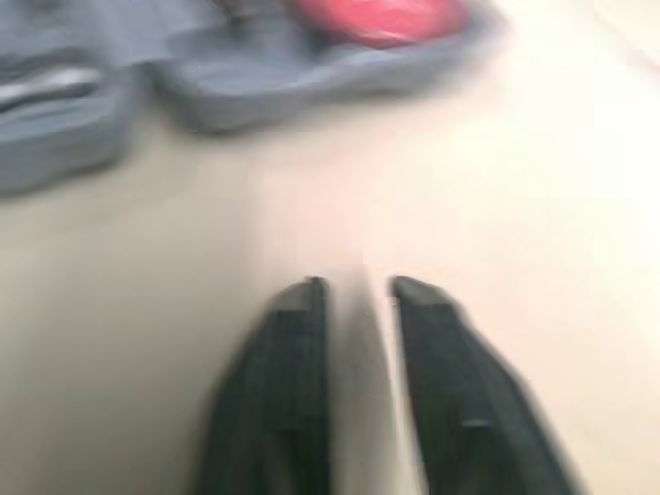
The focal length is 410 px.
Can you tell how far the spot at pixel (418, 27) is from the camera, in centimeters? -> around 12.6 cm
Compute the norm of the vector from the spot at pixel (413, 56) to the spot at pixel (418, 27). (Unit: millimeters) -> around 11 mm
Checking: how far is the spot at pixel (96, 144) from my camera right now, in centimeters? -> around 10.1 cm
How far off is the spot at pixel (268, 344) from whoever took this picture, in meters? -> around 0.068 m
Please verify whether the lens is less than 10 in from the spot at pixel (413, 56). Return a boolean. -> true
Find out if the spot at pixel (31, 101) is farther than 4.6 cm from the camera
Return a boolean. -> true
